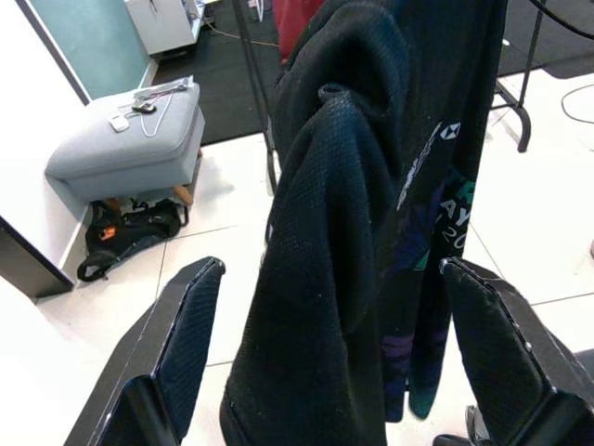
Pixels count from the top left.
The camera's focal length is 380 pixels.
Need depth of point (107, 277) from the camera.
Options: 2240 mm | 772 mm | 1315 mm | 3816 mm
1315 mm
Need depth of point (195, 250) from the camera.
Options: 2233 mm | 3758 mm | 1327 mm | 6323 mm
1327 mm
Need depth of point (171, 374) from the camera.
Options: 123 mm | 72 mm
72 mm
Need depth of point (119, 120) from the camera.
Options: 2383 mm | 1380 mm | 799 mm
1380 mm
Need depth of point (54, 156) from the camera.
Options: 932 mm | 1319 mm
1319 mm
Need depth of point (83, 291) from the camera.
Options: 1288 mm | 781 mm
1288 mm
